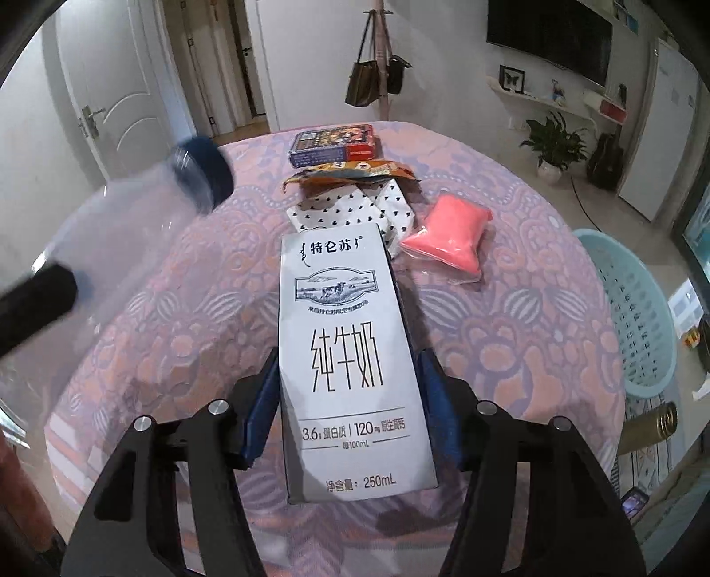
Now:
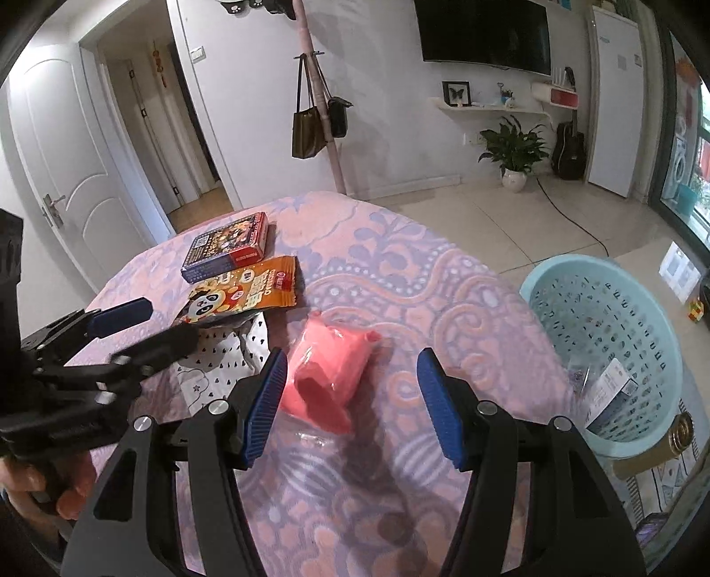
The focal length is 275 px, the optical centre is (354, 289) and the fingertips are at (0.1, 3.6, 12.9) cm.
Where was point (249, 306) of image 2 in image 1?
[379, 174]
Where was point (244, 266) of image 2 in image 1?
[357, 160]
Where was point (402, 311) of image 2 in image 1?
[497, 212]
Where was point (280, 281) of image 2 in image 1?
[402, 167]
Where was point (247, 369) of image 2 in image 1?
[378, 224]
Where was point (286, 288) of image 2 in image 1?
[408, 173]
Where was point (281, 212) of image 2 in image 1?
[381, 130]
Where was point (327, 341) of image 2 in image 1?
[461, 207]
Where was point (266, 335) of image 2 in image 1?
[401, 194]
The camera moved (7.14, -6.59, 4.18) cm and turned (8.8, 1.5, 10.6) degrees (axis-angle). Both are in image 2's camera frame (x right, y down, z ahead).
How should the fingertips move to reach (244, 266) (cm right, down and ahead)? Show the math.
In image 1: (357, 160)
Lens distortion: small
Corrected for the turn = (357, 160) rotated by (-8.8, -1.5, -10.6) degrees = (331, 210)
Shift in x = 331 - 244 = 87 px
Pixels from centre = 331 - 354 = -23 px
Depth = (focal length · move right - pixels from centre · move ahead) / shift = (275 · 7.14 - (-23) · 4.18) / 87 = (1963.5 - (-96.14)) / 87 = 2059.64 / 87 = 23.7 cm
Right of the camera ≈ -10.1 cm
Down from the camera ≈ -2.1 cm
From the fingertips = (right, down, depth) - fingertips = (-10.1, -2.1, 23.7) - (0.1, 3.6, 12.9) = (-10.2, -5.7, 10.8) cm
Would closing now pinch that exact spot? no
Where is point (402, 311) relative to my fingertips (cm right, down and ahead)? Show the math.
In image 1: (497, 212)
Lens distortion: too large to triangulate
Depth ≈ 16.7 cm
Right of the camera = (x - centre x) · depth / focal length = (402 - 354) · 16.7 / 275 = 2.9 cm
Down from the camera = (y - centre y) · depth / focal length = (311 - 289) · 16.7 / 275 = 1.3 cm
From the fingertips = (right, down, depth) - fingertips = (2.9, 1.3, 16.7) - (0.1, 3.6, 12.9) = (2.8, -2.3, 3.8) cm
Would closing now pinch that exact spot? no
